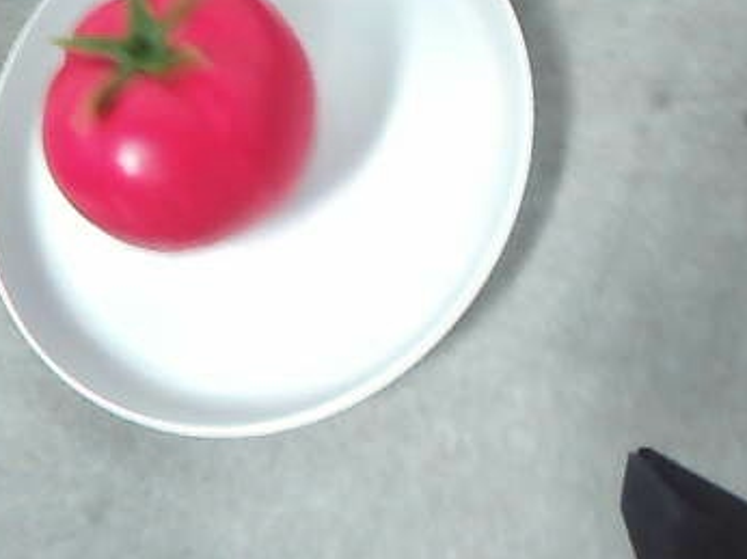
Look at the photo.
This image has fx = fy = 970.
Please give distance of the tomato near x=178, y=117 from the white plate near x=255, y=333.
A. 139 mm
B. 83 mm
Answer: B
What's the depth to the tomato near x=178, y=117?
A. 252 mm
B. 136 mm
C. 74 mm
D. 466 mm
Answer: A
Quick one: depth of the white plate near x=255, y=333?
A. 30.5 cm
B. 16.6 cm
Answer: A
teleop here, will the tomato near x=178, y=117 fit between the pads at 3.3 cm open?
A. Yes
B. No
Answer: B
